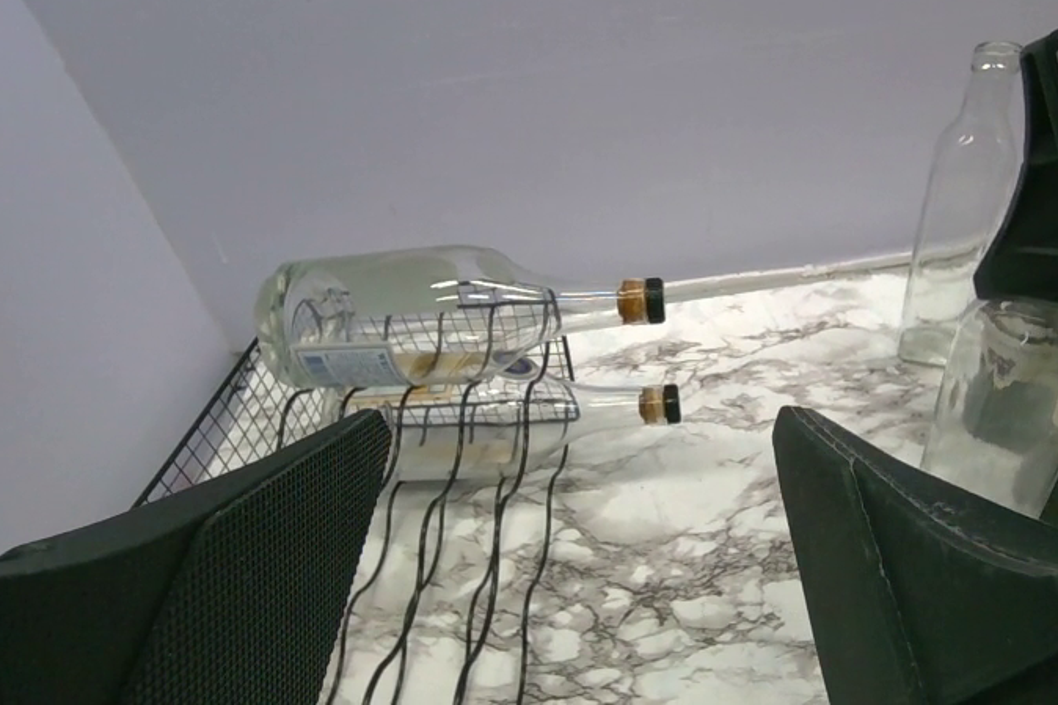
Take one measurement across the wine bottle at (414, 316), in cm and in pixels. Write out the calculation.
Physical size ≈ 25.3 cm
Edges: (258, 326), (663, 302)
Apparent size = √((663 − 258)² + (326 − 302)²) = 406 px
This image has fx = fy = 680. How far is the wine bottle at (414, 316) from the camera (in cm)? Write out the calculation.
Depth = focal length × physical size / apparent size = 680 × 25.3 / 406 = 42.4 cm
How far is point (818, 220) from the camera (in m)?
0.705
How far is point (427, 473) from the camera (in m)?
0.516
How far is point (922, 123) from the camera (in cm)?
64.8
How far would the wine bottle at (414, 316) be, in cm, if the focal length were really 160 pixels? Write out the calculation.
Depth = focal length × physical size / apparent size = 160 × 25.3 / 406 = 10.0 cm
